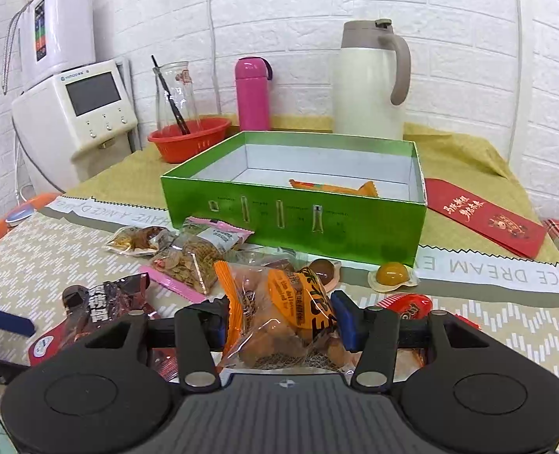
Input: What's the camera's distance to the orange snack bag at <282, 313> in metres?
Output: The camera is 0.106 m from the orange snack bag at <282, 313>.
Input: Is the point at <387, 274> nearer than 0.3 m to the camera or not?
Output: Yes
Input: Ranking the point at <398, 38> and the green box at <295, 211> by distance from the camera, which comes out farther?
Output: Farther: the point at <398, 38>
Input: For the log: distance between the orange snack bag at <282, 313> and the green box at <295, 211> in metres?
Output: It's about 0.169 m.
